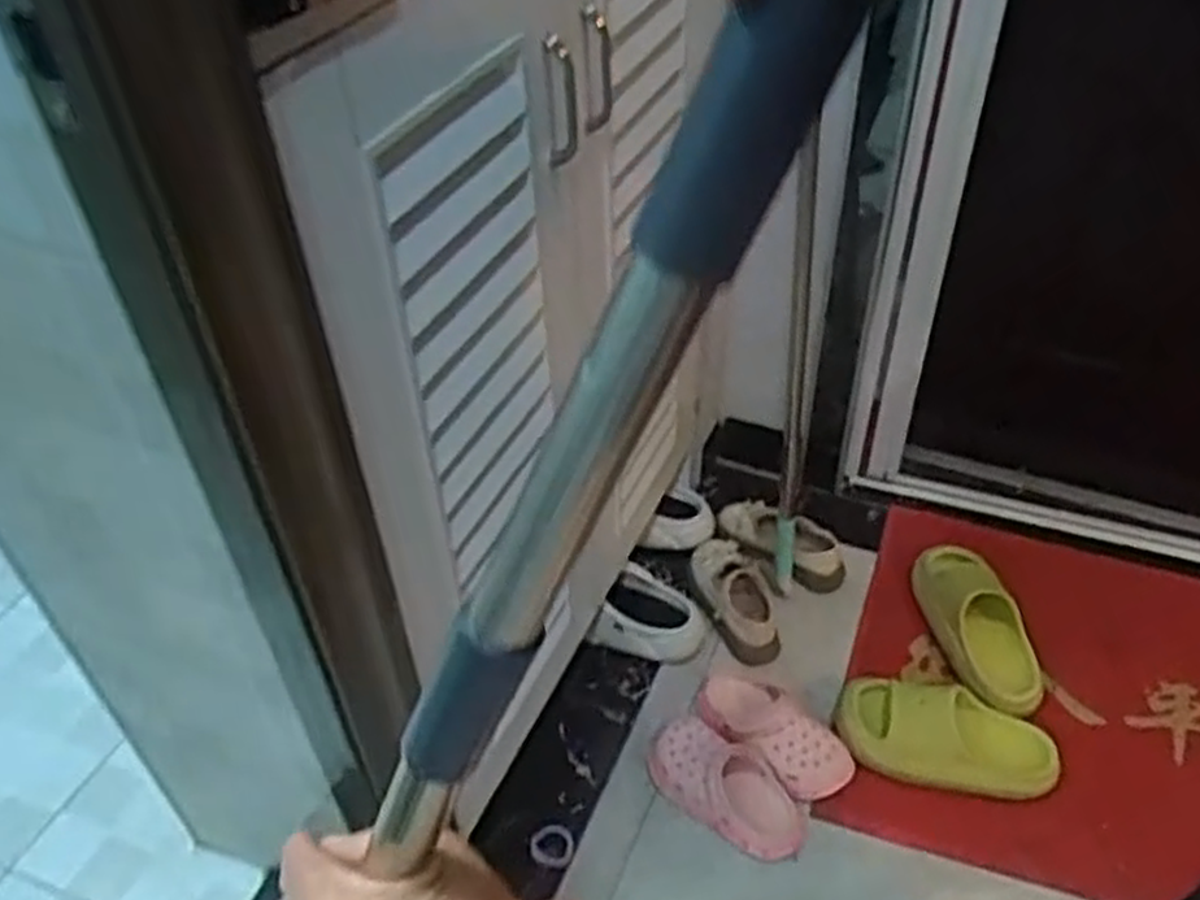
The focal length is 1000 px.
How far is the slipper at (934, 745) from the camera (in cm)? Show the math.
Edges: (834, 717), (1059, 755)
Actual size across the view ≈ 28.6 cm
Size in the image = √((1059 - 834)² + (755 - 717)²) = 228 px
Depth = focal length · actual size / size in the image = 1000 · 28.6 / 228 = 125.4 cm
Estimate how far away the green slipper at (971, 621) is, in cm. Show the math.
Edges: (934, 545), (1028, 716)
Actual size across the view ≈ 26.8 cm
Size in the image = √((1028 - 934)² + (716 - 545)²) = 195 px
Depth = focal length · actual size / size in the image = 1000 · 26.8 / 195 = 137.4 cm
